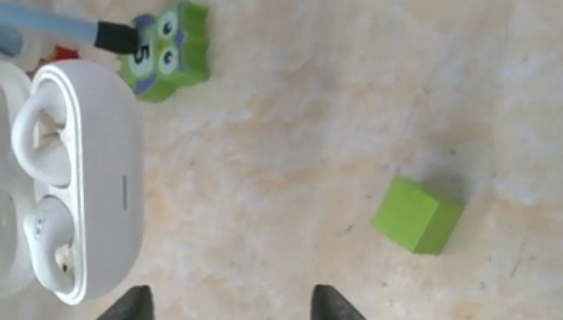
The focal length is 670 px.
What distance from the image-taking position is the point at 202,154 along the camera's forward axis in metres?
0.412

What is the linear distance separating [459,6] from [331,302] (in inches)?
8.80

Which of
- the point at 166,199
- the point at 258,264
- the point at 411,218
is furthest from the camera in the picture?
the point at 166,199

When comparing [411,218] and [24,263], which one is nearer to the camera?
[24,263]

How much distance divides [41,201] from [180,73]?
23.8 cm

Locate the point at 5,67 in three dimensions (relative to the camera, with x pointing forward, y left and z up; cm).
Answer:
(17.1, 7.1, 2.4)

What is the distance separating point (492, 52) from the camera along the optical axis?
0.998ft

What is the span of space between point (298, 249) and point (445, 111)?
105mm

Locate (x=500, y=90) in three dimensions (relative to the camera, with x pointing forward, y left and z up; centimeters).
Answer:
(29.9, -9.5, 3.0)

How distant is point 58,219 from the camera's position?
0.576 ft

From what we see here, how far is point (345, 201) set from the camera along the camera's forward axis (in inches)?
13.44

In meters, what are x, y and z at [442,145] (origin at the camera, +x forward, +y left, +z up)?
(0.312, -0.074, 0.006)

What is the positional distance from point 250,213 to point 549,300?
0.552 feet

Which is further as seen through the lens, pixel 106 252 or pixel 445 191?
pixel 445 191

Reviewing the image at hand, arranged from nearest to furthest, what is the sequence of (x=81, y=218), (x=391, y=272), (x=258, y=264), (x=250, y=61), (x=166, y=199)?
(x=81, y=218), (x=391, y=272), (x=258, y=264), (x=250, y=61), (x=166, y=199)

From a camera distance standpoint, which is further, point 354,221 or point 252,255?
point 252,255

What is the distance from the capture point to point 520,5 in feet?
0.982

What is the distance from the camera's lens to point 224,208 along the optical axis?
0.394 meters

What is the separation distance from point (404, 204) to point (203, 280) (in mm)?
154

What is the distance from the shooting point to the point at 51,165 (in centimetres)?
16.7

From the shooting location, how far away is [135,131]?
17.8 centimetres

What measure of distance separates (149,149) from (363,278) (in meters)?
0.184

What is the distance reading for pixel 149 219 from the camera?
1.426ft
